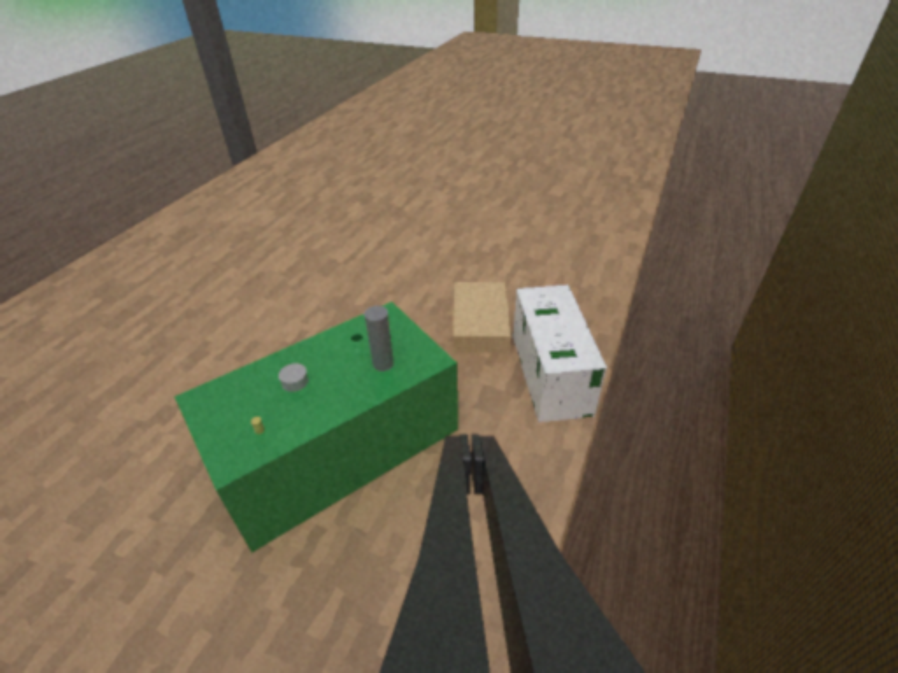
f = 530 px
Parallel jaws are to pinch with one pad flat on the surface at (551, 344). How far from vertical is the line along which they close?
0°
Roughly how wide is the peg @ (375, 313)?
1.5 cm
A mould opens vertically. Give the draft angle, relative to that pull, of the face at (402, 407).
0°
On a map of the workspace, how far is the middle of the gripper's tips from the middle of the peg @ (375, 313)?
18.2 cm
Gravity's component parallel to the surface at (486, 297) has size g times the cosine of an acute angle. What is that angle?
90°
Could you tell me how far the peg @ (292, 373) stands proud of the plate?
0.9 cm
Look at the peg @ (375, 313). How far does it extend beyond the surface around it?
4.6 cm
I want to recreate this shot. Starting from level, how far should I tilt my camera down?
42°
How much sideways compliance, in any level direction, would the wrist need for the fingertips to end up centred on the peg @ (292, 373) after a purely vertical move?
19.3 cm
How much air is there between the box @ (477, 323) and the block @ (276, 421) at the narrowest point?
4.9 cm
